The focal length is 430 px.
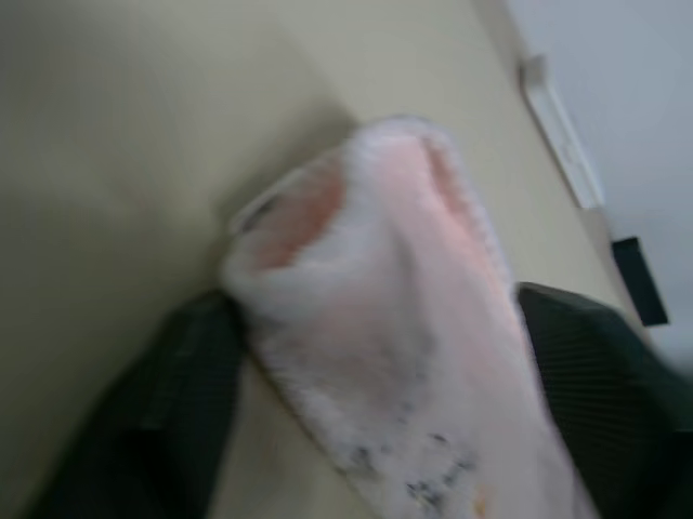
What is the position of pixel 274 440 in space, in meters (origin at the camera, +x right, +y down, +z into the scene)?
(-0.014, 0.035, 0.084)

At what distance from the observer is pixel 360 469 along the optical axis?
98 millimetres

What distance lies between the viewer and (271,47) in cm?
12.4

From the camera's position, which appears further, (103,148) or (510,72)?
(510,72)

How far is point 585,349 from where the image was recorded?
0.241ft

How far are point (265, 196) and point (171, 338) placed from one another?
0.042 m

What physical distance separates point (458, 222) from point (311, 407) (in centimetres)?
9.6

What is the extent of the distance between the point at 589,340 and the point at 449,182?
94mm

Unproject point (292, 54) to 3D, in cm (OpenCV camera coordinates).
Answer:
(-1.6, -6.4, 13.2)

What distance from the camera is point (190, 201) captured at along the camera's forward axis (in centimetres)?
8.7

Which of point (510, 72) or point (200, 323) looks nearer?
point (200, 323)

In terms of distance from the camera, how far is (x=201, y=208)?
89 mm

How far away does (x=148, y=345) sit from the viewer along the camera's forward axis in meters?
0.074

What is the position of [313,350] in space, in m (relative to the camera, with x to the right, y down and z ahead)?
(-0.007, 0.019, 0.091)

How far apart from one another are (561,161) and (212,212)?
0.513 meters

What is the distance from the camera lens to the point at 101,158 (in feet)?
0.253

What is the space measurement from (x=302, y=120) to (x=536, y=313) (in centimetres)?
8.1

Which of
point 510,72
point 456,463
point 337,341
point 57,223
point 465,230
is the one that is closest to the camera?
point 57,223

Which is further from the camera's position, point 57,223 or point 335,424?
point 335,424

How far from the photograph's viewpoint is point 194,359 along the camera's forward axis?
0.217ft

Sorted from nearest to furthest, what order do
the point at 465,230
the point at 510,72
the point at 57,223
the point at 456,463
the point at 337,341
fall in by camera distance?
1. the point at 57,223
2. the point at 337,341
3. the point at 456,463
4. the point at 465,230
5. the point at 510,72

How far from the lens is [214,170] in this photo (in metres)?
0.093

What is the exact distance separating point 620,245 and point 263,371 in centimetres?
78.2
